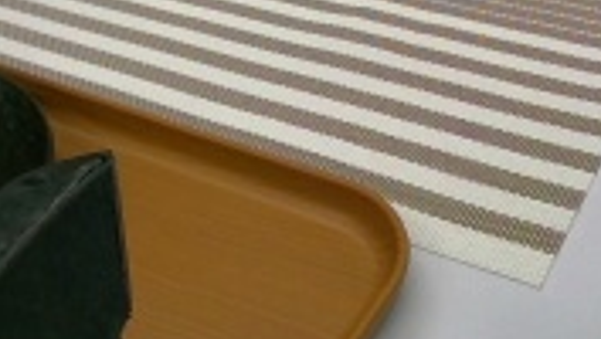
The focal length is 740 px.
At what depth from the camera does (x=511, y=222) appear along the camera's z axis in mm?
234

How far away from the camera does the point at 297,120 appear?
0.290m

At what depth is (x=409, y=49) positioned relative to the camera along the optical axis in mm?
328

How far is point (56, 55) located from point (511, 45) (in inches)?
8.11

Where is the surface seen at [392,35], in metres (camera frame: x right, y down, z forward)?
(0.043, -0.062, 0.339)

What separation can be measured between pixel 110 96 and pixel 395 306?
16.2cm

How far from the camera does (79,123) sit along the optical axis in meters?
0.292

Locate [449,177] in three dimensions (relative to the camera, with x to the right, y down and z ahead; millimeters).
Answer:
(53, 3, 254)

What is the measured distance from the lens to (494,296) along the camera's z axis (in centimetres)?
21.0

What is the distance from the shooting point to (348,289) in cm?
21.5

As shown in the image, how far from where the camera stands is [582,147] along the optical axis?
261 mm

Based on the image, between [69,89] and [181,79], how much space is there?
0.047 m

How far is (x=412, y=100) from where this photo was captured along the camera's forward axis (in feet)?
0.965

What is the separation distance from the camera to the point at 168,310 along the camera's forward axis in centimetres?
21.4

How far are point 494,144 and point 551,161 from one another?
22 mm

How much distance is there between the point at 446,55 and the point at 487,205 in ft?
0.333

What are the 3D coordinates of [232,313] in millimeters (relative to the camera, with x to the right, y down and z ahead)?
(-18, 40, 212)

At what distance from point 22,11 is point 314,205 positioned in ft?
0.730
